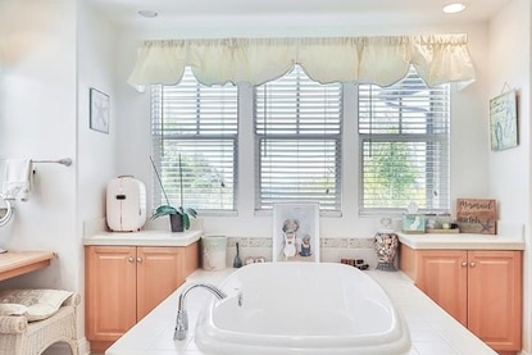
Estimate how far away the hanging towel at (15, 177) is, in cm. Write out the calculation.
Edge pixels: (17, 158), (17, 200)
True size ≈ 26.9 cm
Size in the image = 200 - 158 = 42 px
Focal length ≈ 480 px
Depth = focal length * true size / size in the image = 480 * 26.9 / 42 = 307.4 cm
